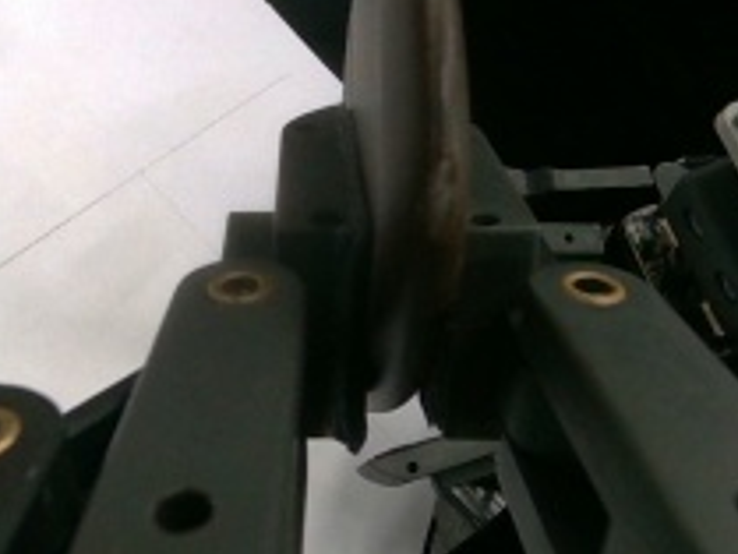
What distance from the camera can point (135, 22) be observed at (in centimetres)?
38.9

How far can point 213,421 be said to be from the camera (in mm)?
63

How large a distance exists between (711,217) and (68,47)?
0.276 m

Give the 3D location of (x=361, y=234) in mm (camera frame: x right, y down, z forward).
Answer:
(-1, -5, 88)

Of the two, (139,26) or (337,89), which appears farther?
(337,89)

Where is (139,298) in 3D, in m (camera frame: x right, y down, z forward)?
(-0.088, 0.008, 0.290)

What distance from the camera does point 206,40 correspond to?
436 millimetres

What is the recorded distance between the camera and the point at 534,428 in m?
0.086

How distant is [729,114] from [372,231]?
0.149 m

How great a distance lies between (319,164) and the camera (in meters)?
0.103

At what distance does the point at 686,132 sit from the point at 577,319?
1.246m

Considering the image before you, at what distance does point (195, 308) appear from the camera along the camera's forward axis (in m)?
0.078

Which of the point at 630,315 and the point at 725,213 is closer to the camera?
the point at 630,315

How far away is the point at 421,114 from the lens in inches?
3.01

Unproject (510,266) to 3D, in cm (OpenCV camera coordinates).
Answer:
(1.6, -0.1, 8.7)

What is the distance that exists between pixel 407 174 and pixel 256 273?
2.0cm

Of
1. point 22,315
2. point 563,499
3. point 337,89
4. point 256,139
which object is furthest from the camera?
point 337,89

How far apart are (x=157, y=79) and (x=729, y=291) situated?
279mm

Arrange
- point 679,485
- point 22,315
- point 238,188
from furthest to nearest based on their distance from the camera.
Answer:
point 238,188 > point 22,315 > point 679,485

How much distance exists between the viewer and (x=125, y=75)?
359 millimetres

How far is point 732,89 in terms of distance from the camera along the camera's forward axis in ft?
3.819

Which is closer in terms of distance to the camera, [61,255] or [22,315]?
[22,315]

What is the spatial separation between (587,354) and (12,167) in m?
0.259
